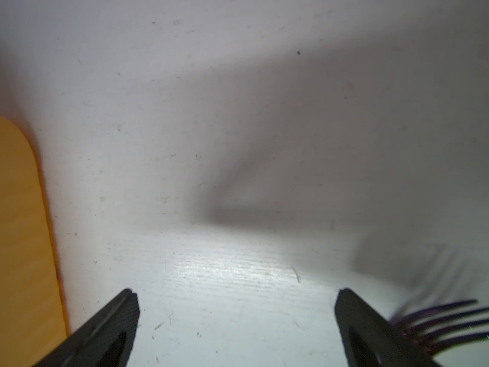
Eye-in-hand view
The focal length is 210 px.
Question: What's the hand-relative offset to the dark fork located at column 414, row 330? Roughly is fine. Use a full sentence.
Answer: The TCP reaches the dark fork located at column 414, row 330 after a tool-frame translation of 9 centimeters right, 2 centimeters down and 0 centimeters forward.

